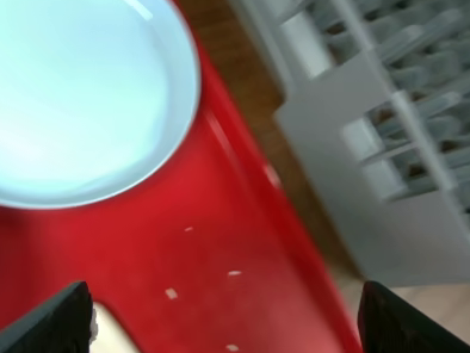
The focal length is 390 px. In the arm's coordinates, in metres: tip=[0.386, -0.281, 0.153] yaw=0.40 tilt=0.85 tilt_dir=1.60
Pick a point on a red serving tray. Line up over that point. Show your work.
Red serving tray: at (203, 223)
Where the gripper would land: (129, 294)
Offset right in the image ≈ 0.046 m
Offset up in the image ≈ 0.047 m
Image right, in the arm's axes = (cos(yaw), sin(yaw)) = (cos(0.40), sin(0.40)) = (0.921, 0.389)
Image up, in the arm's axes = (-sin(yaw), cos(yaw)) = (-0.389, 0.921)
Move = offset right × image right + offset up × image up = 0.046 × (0.921, 0.389) + 0.047 × (-0.389, 0.921) = (0.024, 0.061) m
Target = tip + move = (0.386, -0.281) + (0.024, 0.061) = (0.410, -0.220) m
Distance to move = √(0.024² + 0.061²) = 0.066 m
Lined up already (within 0.02 m)? 0.066 ≥ 0.02, so no
